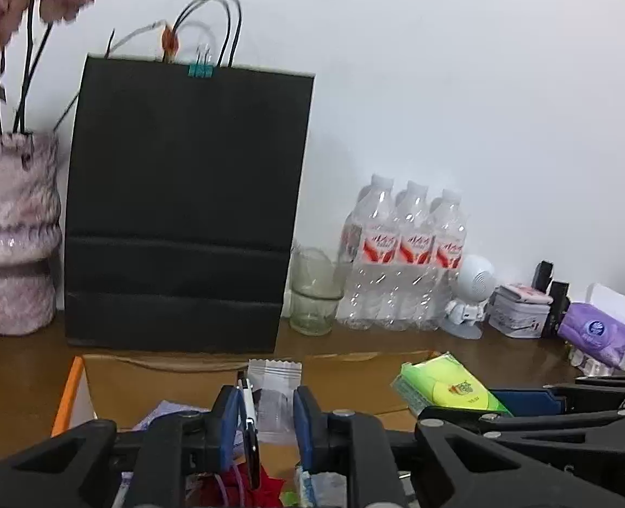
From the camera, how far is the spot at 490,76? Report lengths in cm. Around 61.1 centimetres
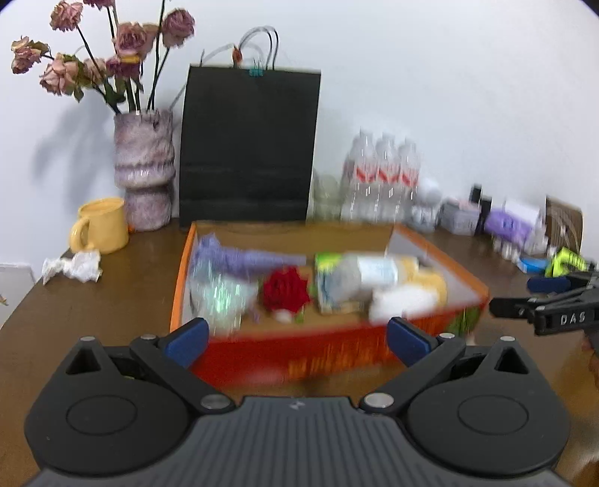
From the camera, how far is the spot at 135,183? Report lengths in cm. Around 45.4 centimetres
